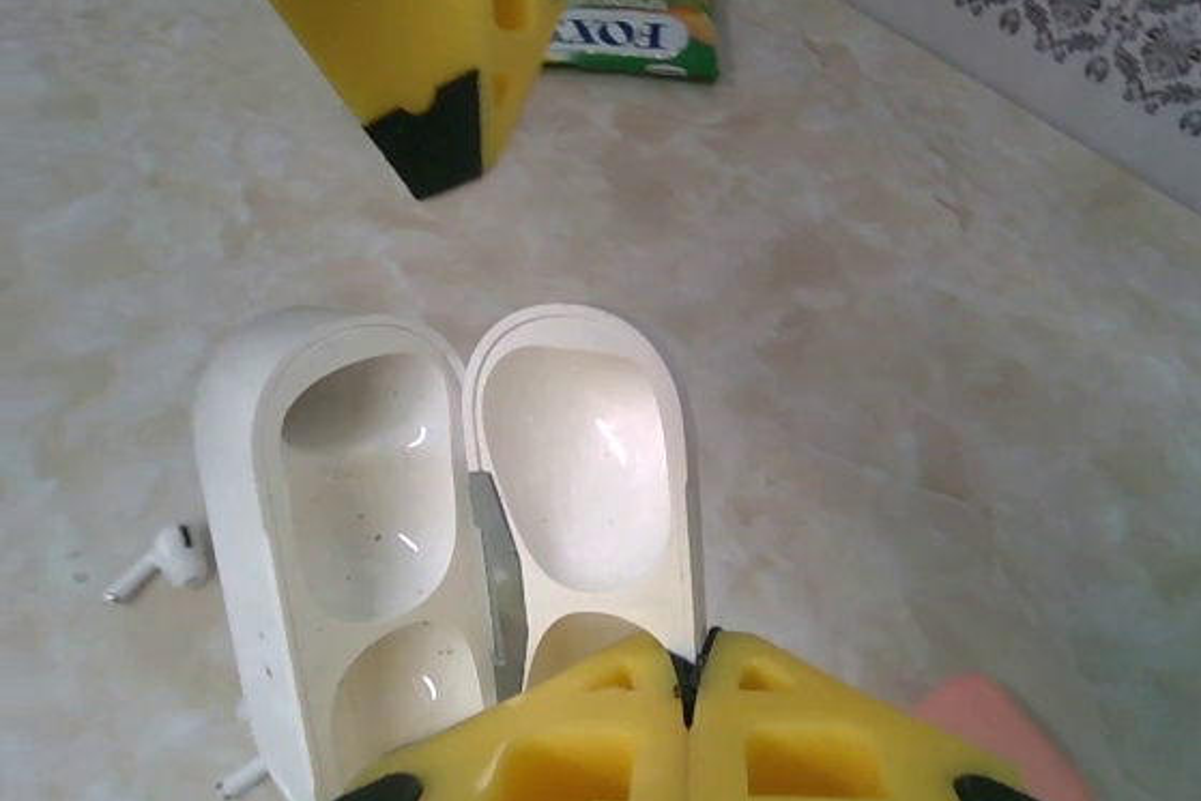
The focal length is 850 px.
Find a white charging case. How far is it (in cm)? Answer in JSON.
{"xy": [346, 430], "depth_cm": 8.1}
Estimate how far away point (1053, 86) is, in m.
0.498
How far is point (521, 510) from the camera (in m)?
0.083
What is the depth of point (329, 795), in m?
0.079
